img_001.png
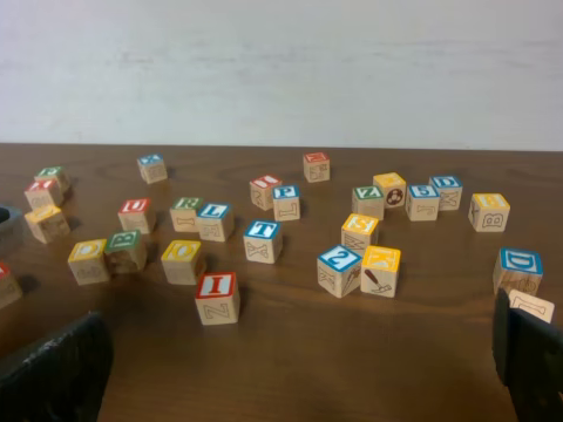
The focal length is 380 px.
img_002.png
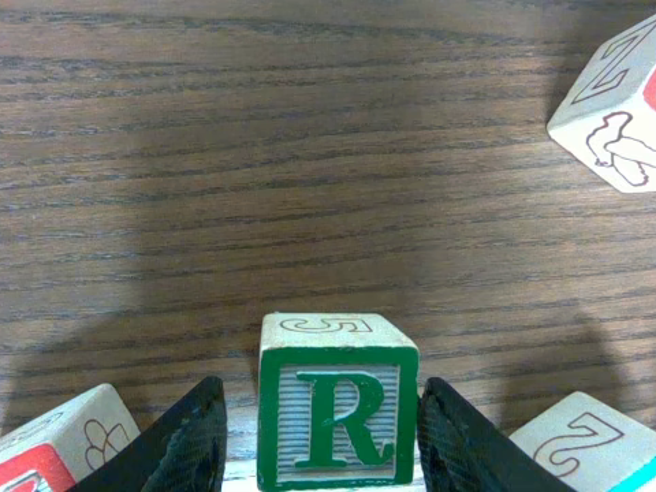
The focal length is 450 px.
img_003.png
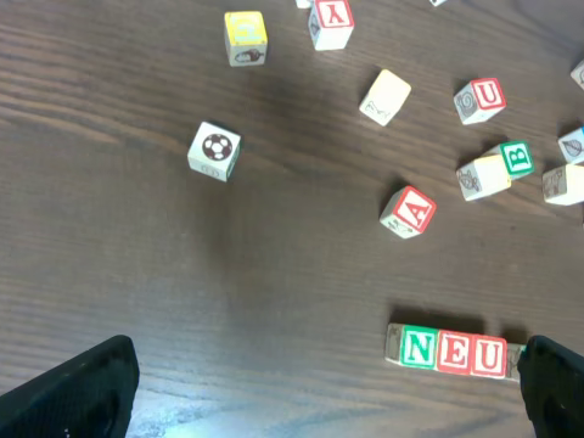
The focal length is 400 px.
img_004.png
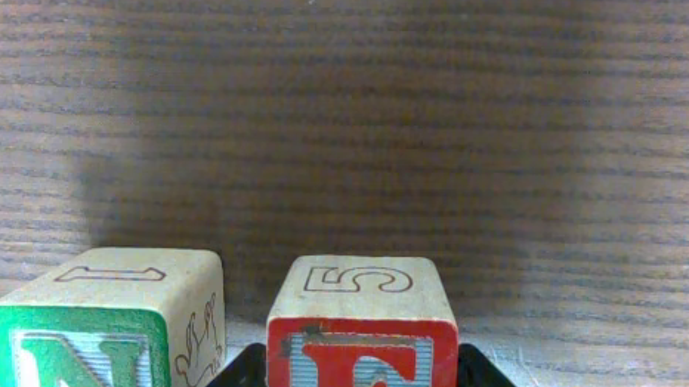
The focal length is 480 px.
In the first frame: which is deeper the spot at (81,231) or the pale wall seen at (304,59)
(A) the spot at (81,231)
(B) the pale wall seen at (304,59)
B

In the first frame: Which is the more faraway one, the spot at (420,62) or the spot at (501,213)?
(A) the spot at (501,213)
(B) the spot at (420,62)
B

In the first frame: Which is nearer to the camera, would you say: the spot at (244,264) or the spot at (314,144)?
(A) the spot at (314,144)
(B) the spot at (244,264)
B

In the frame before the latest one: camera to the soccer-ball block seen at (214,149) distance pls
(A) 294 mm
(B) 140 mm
A

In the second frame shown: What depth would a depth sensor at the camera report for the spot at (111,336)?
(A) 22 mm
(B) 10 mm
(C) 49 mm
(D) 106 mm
D

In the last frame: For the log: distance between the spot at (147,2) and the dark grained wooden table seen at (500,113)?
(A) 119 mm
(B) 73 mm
B

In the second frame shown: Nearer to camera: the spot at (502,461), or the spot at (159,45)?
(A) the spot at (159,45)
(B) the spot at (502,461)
B

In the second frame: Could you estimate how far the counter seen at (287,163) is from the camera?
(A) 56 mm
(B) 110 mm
B

